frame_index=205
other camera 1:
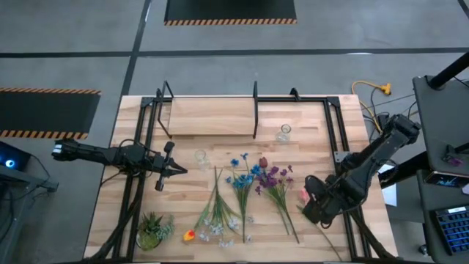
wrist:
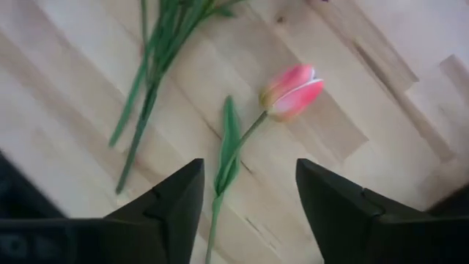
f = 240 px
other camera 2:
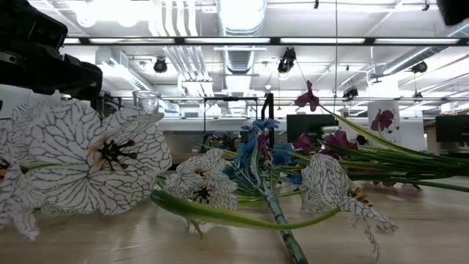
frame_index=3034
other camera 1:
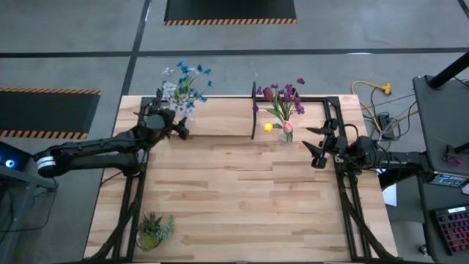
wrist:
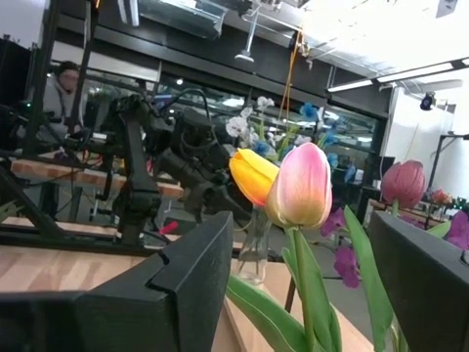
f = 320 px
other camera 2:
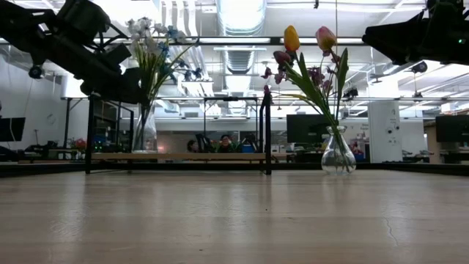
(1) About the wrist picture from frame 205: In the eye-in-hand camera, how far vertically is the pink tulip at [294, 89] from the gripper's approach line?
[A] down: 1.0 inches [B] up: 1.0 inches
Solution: [B]
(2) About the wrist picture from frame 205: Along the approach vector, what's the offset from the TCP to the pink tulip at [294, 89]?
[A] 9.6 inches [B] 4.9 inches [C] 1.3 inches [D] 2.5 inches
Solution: [D]
